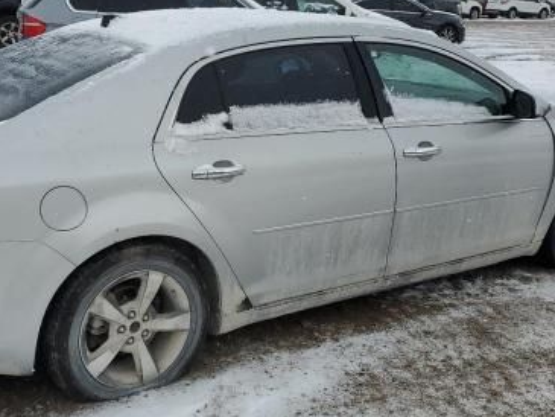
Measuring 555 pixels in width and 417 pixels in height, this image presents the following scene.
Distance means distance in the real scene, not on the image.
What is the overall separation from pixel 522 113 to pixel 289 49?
1435 mm

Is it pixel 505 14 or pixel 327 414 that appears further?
pixel 505 14

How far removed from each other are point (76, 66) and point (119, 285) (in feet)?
3.14

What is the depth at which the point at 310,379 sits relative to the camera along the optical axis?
327cm

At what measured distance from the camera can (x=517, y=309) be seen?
4.14 m

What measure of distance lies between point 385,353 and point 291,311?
50 cm

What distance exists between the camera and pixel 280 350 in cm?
352

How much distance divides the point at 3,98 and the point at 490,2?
148ft

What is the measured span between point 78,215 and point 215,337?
48.3 inches

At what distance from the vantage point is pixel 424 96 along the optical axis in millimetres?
3829

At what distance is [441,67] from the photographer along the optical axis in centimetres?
393

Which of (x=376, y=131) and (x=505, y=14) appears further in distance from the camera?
(x=505, y=14)

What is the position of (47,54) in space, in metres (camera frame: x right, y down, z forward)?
(-1.06, -0.72, 3.38)

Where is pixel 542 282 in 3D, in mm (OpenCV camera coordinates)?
(1561, 439, 4540)

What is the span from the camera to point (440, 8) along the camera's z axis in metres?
26.5

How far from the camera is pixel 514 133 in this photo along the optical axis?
13.4ft

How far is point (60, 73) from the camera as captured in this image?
121 inches

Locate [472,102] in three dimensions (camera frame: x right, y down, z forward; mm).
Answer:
(1016, -554, 4011)

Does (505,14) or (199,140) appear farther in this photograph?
(505,14)

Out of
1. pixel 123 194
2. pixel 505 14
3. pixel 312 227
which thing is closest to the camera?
pixel 123 194

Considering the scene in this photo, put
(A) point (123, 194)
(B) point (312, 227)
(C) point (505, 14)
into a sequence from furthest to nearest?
1. (C) point (505, 14)
2. (B) point (312, 227)
3. (A) point (123, 194)

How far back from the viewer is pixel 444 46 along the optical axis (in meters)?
3.96

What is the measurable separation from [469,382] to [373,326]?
2.07ft
